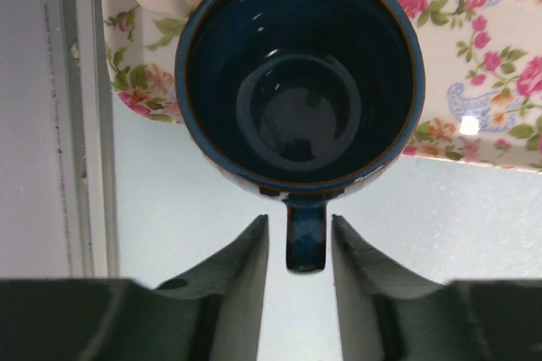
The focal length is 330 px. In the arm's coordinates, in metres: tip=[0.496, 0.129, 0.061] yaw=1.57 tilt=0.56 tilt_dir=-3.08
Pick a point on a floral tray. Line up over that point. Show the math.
Floral tray: at (522, 56)
Where the gripper would land: (300, 222)
Gap right in the picture ~ 0.107 m
Gap up in the picture ~ 0.074 m
Picture right, in the arm's axes = (cos(yaw), sin(yaw)) = (cos(1.57), sin(1.57)) = (0.001, 1.000)
Picture up, in the arm's axes = (-sin(yaw), cos(yaw)) = (-1.000, 0.001)
Move = gap right * picture right + gap up * picture up = 0.107 * (0.001, 1.000) + 0.074 * (-1.000, 0.001) = (-0.074, 0.107) m
New position = tip + move = (0.496, 0.129) + (-0.074, 0.107) = (0.422, 0.236) m
Length of the move = sqrt((-0.074)**2 + 0.107**2) = 0.130 m
Lined up already (within 0.02 m)? 0.130 >= 0.02, so no
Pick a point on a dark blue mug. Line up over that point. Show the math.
Dark blue mug: at (300, 75)
Where the gripper would land: (300, 222)
Gap right in the picture ~ 0.000 m
Gap up in the picture ~ 0.064 m
Picture right, in the arm's axes = (cos(yaw), sin(yaw)) = (cos(1.57), sin(1.57)) = (0.001, 1.000)
Picture up, in the arm's axes = (-sin(yaw), cos(yaw)) = (-1.000, 0.001)
Move = gap right * picture right + gap up * picture up = 0.000 * (0.001, 1.000) + 0.064 * (-1.000, 0.001) = (-0.064, 0.000) m
New position = tip + move = (0.496, 0.129) + (-0.064, 0.000) = (0.432, 0.129) m
Length of the move = sqrt((-0.064)**2 + 0.000**2) = 0.064 m
Lined up already (within 0.02 m)? 0.064 >= 0.02, so no
